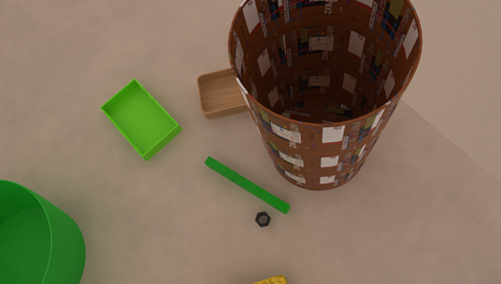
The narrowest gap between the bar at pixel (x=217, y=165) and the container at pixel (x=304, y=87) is 2.0 centimeters.
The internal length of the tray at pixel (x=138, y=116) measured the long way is 7.6 centimeters.
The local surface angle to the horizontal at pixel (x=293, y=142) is 88°.
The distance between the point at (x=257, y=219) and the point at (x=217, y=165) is 6.5 centimeters.
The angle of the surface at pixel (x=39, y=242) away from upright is 90°.
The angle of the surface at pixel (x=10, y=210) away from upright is 10°.
